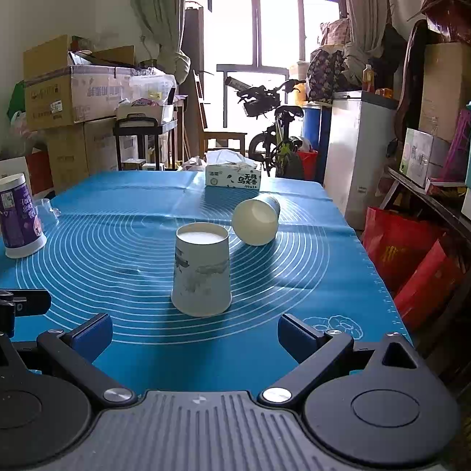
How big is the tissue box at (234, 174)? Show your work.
True size: about 13.1 cm
Endpoints: (205, 172), (260, 176)
Size in the image = sqrt((260 - 205)^2 + (176 - 172)^2) = 55 px
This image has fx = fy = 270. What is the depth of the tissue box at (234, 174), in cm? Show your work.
Depth = focal length * true size / size in the image = 270 * 13.1 / 55 = 64.3 cm
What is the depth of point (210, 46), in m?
2.432
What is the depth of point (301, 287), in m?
0.316
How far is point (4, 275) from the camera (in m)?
0.335
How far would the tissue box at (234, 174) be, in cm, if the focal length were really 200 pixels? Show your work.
Depth = focal length * true size / size in the image = 200 * 13.1 / 55 = 47.6 cm
